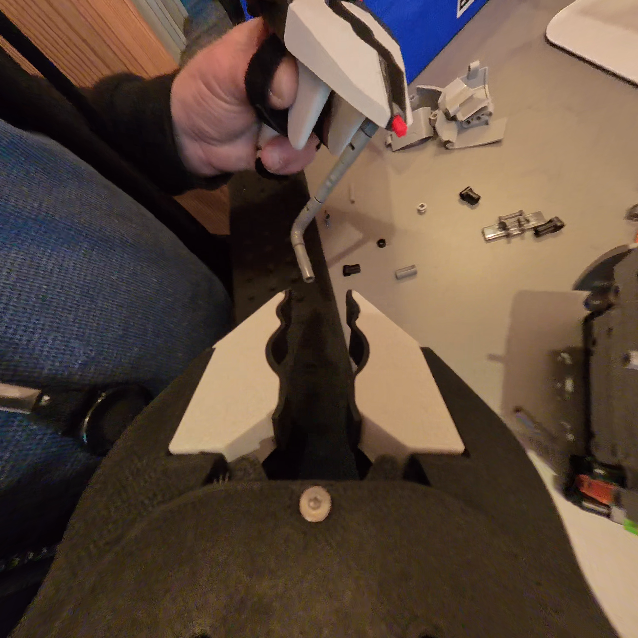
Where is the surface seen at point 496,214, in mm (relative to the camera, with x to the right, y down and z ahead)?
(139, -82, 210)

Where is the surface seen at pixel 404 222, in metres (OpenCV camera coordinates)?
(0.077, -0.087, 0.241)

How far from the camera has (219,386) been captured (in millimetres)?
78

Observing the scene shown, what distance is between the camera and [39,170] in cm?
15.0

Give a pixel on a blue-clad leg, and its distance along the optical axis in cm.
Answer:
[86,276], 15.0 cm

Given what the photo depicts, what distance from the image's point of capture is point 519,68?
24.8 centimetres

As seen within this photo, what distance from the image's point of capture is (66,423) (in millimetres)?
128

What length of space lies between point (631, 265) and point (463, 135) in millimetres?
210

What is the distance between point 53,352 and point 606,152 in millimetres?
368

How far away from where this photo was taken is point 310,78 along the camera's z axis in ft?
0.435

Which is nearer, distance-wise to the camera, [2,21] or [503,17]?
[2,21]

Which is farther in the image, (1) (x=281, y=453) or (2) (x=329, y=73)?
(1) (x=281, y=453)

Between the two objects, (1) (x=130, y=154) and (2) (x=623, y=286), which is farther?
(1) (x=130, y=154)

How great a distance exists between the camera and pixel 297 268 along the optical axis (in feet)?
0.809

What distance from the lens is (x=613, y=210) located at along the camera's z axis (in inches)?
7.04

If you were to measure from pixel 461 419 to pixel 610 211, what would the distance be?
21.6 cm

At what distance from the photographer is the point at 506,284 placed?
190mm

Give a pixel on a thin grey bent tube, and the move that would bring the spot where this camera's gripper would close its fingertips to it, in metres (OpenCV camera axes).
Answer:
[324, 197], offset (0.003, -0.060, 0.012)

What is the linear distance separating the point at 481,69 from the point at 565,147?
0.112 meters
